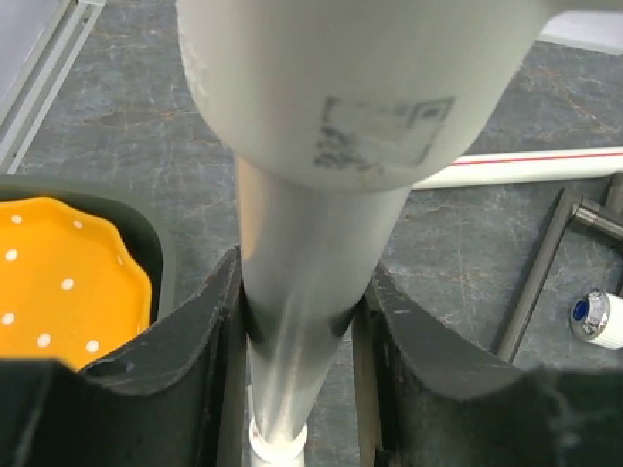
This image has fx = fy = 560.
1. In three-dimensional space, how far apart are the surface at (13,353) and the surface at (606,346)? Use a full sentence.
In the real scene, the surface at (13,353) and the surface at (606,346) are separated by 39.9 cm, point to point.
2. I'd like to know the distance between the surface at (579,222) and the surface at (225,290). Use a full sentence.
Between the surface at (579,222) and the surface at (225,290), the distance is 39.4 cm.
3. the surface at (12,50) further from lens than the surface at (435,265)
yes
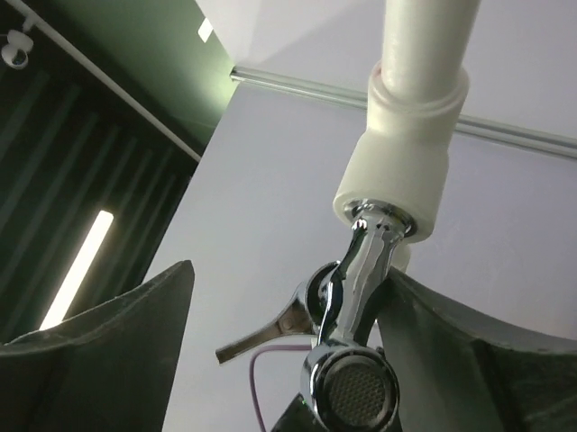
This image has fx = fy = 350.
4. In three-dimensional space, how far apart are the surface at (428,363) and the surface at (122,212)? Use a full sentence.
In the real scene, the surface at (428,363) and the surface at (122,212) are separated by 238.2 cm, point to point.
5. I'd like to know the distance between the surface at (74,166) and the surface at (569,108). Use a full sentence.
Between the surface at (74,166) and the surface at (569,108), the distance is 216.1 cm.
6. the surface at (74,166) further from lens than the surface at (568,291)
yes
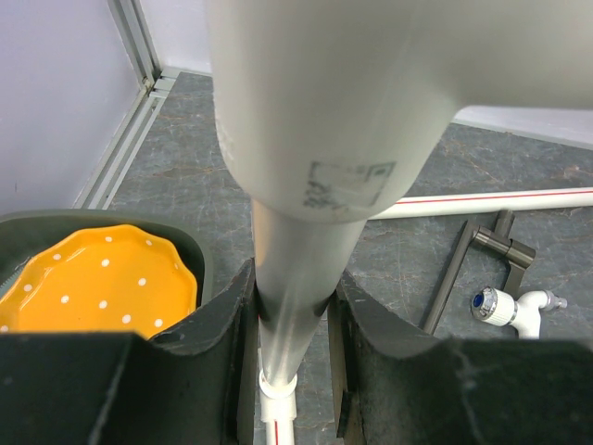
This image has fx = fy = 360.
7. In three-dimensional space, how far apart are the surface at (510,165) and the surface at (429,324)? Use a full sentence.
In the real scene, the surface at (510,165) and the surface at (429,324) are separated by 28.7 cm, point to point.
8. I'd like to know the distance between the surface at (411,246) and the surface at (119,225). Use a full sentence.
Between the surface at (411,246) and the surface at (119,225), the distance is 33.4 cm.
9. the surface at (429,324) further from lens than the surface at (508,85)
yes
